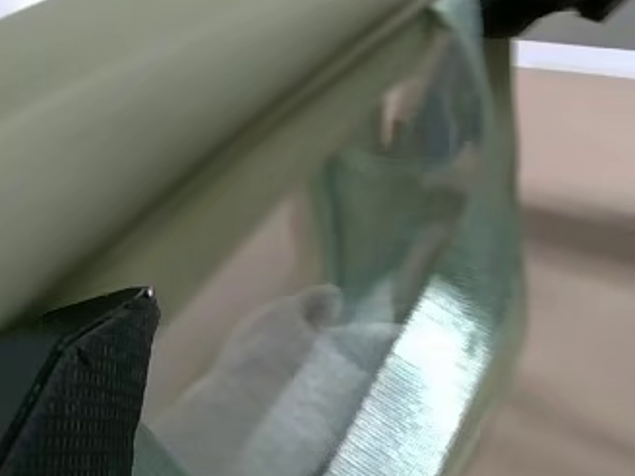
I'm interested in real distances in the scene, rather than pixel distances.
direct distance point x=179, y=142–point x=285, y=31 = 3.2 centimetres.
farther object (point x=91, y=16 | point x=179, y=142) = Point x=91, y=16.
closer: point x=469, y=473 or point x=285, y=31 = Point x=285, y=31.
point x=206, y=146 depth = 11.1 centimetres.
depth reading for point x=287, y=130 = 13.1 centimetres.
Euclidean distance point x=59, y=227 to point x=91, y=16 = 8.1 centimetres.
